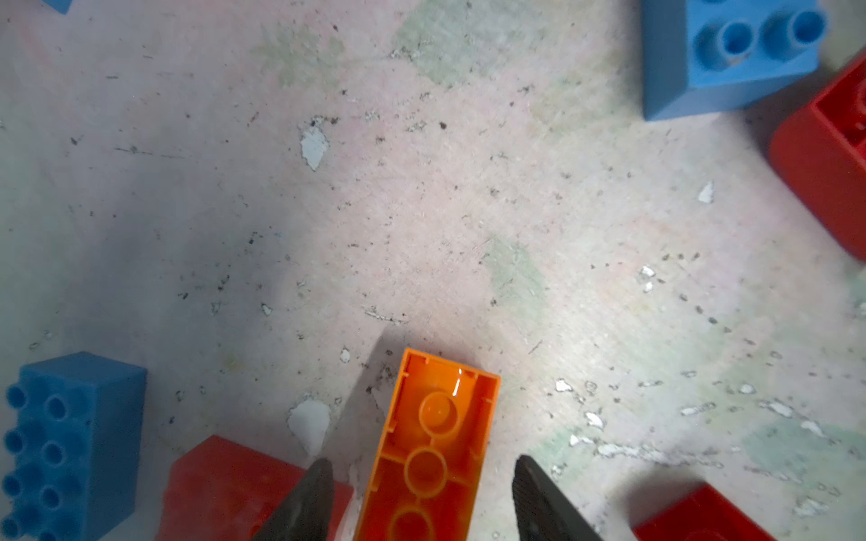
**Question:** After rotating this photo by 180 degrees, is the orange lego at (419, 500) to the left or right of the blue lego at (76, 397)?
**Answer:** left

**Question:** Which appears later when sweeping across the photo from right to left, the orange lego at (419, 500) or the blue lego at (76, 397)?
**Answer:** the blue lego

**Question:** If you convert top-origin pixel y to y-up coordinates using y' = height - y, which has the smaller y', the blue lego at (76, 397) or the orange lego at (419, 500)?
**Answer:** the orange lego

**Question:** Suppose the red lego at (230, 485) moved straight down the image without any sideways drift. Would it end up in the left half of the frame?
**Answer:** yes

